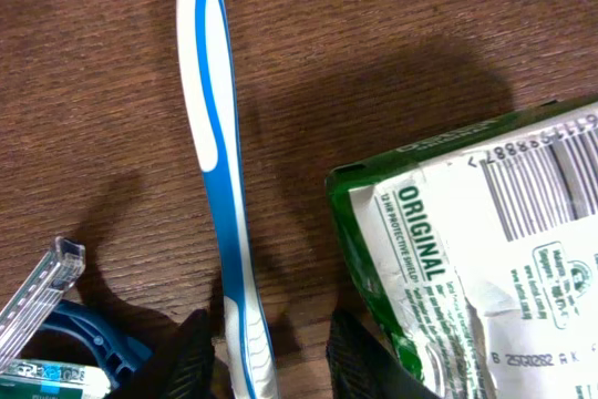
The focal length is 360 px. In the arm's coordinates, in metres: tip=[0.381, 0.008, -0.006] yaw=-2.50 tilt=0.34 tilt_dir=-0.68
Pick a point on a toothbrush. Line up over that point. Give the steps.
Toothbrush: at (244, 353)
Spot straight below the gripper: (271, 324)
Gap right in the picture ≈ -0.006 m
Gap up in the picture ≈ -0.005 m
Picture right, in the arm's axes = (cos(yaw), sin(yaw)) = (cos(-2.50), sin(-2.50)) = (-0.801, -0.598)
Picture up, in the arm's axes = (-sin(yaw), cos(yaw)) = (0.598, -0.801)
Move = gap right × picture right + gap up × picture up = -0.006 × (-0.801, -0.598) + (-0.005) × (0.598, -0.801) = (0.002, 0.008) m
New position = tip + move = (0.381, 0.008) + (0.002, 0.008) = (0.383, 0.016) m
Length of the move = √(0.002² + 0.008²) = 0.008 m
Lined up already (within 0.02 m)? 0.008 < 0.02, so yes
